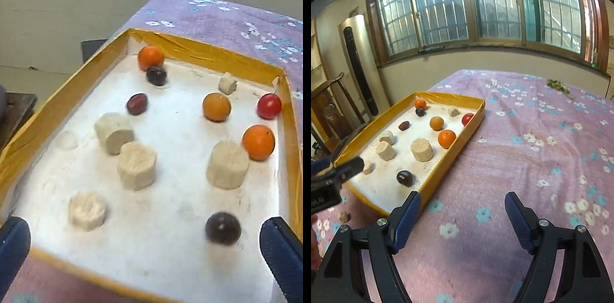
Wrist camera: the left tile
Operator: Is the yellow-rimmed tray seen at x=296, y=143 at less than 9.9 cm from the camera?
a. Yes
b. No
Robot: b.
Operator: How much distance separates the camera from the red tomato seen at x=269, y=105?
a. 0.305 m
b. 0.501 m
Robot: a.
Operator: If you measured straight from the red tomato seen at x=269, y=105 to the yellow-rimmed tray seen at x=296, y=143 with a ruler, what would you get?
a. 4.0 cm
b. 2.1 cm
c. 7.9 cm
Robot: c.
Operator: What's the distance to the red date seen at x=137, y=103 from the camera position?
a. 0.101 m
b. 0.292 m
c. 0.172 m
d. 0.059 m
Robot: b.
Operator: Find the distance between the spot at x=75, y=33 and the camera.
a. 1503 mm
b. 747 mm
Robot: a.
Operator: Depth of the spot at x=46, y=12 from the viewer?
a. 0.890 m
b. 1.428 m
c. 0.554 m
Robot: b.
